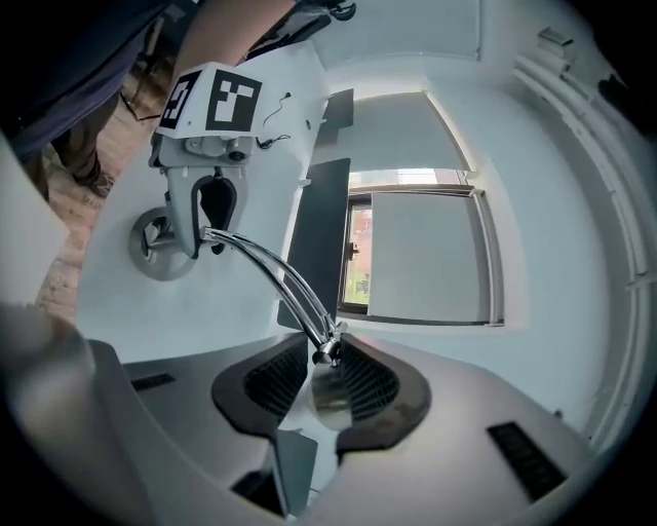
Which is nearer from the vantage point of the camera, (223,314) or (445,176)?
(223,314)

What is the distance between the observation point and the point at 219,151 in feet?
0.390

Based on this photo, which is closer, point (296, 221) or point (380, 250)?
point (296, 221)

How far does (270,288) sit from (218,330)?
249mm

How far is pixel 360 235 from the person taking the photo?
96.9 cm

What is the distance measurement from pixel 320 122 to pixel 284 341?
54.44 inches

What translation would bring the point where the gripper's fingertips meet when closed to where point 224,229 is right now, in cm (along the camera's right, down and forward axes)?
(-12.2, -9.1, 6.5)

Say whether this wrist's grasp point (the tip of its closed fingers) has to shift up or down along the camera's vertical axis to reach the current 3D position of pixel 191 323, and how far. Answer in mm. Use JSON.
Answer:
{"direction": "down", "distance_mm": 104}

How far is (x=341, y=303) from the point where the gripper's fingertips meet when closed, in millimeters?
782

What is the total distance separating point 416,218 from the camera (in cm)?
76.2

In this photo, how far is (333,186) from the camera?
2.207 feet

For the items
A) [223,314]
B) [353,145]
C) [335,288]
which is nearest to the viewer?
[223,314]

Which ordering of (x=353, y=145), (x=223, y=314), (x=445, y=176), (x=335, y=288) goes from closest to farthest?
(x=223, y=314) → (x=335, y=288) → (x=445, y=176) → (x=353, y=145)

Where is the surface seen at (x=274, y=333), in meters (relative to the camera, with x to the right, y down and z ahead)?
(-0.220, 0.306, 0.594)

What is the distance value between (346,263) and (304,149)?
2.370 feet

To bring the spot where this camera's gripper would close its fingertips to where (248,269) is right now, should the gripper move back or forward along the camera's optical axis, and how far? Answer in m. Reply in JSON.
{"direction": "forward", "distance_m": 0.377}

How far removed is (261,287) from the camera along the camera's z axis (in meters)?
0.535

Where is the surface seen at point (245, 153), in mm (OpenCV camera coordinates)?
(-81, -106, 127)

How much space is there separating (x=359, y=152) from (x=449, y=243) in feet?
2.706

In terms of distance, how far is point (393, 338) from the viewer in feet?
1.563

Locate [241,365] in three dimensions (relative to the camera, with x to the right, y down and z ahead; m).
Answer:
(-0.038, 0.047, 0.056)

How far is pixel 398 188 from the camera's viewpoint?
859 mm

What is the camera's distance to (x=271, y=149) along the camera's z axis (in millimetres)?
545

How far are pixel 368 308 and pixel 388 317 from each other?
0.367ft

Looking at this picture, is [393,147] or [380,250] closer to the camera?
[380,250]

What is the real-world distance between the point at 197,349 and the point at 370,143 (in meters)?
1.411

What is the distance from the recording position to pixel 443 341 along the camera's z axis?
42.7cm
